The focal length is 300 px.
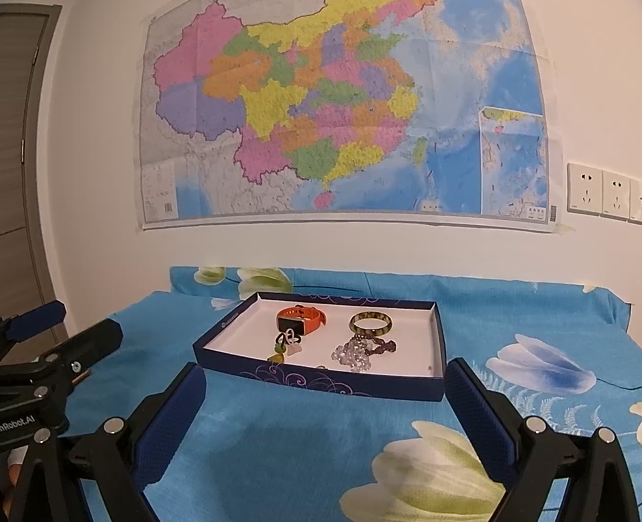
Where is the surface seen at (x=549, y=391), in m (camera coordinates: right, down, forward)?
(0.255, 0.139, 0.228)

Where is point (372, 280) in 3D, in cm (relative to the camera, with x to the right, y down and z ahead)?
(8.9, 3.4, 50.8)

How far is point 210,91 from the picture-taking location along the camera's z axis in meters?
0.525

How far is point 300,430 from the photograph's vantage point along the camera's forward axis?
0.776 feet

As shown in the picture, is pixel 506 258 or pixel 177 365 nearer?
pixel 177 365

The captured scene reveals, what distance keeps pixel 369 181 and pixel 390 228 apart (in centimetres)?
8.8

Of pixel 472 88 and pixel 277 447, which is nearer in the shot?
pixel 277 447

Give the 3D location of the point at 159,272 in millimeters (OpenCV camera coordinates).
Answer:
(-425, 24, 694)

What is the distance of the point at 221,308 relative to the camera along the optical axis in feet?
1.668

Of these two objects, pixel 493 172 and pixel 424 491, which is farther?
pixel 493 172

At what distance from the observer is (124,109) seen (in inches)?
23.94

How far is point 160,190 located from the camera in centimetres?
62.8

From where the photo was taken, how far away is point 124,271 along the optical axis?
0.748 metres

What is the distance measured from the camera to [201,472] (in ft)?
0.598

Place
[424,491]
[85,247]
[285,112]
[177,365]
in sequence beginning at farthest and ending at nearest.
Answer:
1. [85,247]
2. [285,112]
3. [177,365]
4. [424,491]

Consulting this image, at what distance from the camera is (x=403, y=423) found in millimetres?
235

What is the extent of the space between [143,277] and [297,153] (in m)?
0.554

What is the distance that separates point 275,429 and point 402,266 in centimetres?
35.8

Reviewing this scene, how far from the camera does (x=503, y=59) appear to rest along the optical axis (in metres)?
0.349

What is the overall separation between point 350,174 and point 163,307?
43.2 centimetres

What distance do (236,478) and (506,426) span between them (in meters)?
0.213

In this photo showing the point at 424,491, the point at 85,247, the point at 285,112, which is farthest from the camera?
the point at 85,247

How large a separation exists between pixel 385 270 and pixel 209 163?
42.1 cm
